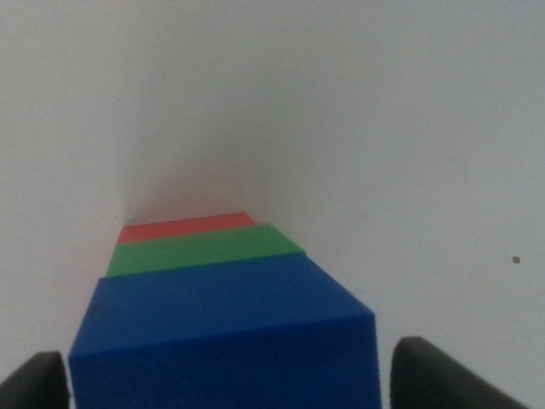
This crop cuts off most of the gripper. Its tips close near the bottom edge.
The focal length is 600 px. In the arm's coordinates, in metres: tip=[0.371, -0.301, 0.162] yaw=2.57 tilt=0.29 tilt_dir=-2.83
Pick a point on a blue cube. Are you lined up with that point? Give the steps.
Blue cube: at (225, 371)
Going straight down, the gripper lands at: (230, 380)
Error right in the picture ≈ -0.001 m
Error up in the picture ≈ 0.002 m
Picture right, in the arm's axes = (cos(yaw), sin(yaw)) = (cos(2.57), sin(2.57)) = (-0.841, 0.541)
Picture up, in the arm's axes = (-sin(yaw), cos(yaw)) = (-0.541, -0.841)
Move = error right × picture right + error up × picture up = -0.001 × (-0.841, 0.541) + 0.002 × (-0.541, -0.841) = (0.000, -0.002) m
Goal = tip + move = (0.371, -0.301) + (0.000, -0.002) = (0.371, -0.303) m
Length of the move = √(0.000² + (-0.002)²) = 0.002 m
Lined up (within 0.02 m)? 0.002 < 0.02, so yes
